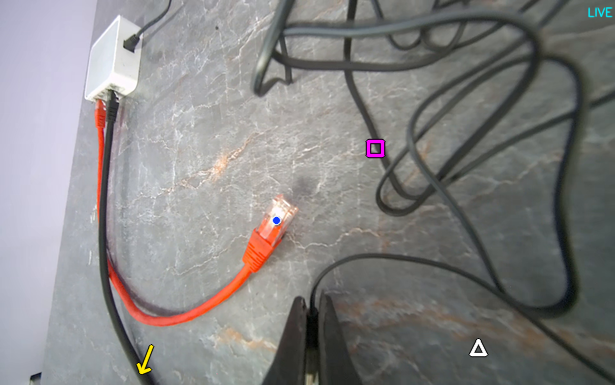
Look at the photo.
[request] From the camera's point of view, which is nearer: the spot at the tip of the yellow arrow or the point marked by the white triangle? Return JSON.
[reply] {"value": "point marked by the white triangle"}
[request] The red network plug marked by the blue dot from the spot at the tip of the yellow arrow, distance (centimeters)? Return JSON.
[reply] {"value_cm": 18.9}
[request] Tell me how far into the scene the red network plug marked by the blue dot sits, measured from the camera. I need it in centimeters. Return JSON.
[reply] {"value_cm": 9.9}
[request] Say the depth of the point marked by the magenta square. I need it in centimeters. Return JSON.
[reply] {"value_cm": 9.3}
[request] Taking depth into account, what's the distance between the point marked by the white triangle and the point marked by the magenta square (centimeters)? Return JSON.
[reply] {"value_cm": 7.3}
